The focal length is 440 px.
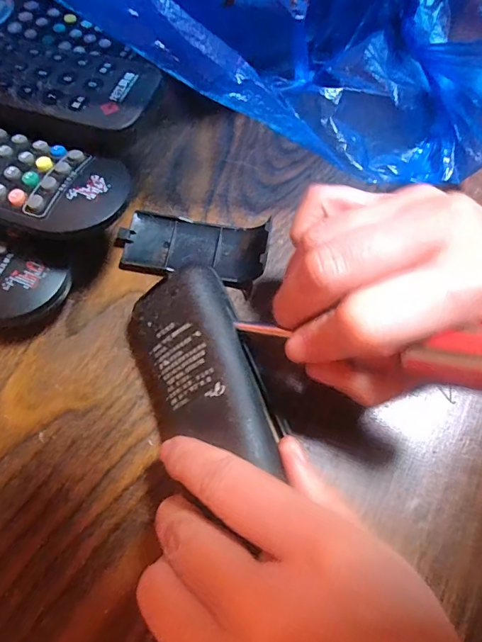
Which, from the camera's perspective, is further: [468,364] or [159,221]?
[159,221]

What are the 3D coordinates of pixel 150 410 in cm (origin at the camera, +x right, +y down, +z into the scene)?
(-3.9, 3.9, 19.3)

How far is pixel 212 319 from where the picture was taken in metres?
0.170

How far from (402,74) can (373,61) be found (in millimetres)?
19

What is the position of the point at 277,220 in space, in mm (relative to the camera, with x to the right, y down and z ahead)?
(19, -53, 231)

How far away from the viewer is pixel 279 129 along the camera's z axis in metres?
0.194

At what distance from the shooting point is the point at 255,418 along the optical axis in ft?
0.513

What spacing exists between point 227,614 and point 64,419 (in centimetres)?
11.0

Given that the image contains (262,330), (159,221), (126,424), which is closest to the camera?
(262,330)

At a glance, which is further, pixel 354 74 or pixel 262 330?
pixel 354 74

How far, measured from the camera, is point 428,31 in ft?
0.838

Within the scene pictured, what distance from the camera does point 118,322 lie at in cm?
20.6

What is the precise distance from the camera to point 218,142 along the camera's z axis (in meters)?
0.245

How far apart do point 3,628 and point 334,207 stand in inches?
7.78

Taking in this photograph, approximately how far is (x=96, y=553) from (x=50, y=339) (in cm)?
9.3

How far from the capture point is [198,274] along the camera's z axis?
0.179 meters

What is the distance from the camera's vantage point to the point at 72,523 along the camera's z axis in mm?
176

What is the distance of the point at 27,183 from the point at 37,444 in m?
0.107

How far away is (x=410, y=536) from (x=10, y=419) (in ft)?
0.569

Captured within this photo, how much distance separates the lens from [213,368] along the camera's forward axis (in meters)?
0.164

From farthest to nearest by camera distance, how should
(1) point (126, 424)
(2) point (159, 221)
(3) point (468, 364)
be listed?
(2) point (159, 221)
(1) point (126, 424)
(3) point (468, 364)

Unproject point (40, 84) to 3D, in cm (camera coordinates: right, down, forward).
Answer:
(-8.6, -10.1, 18.9)

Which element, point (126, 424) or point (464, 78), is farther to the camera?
point (464, 78)
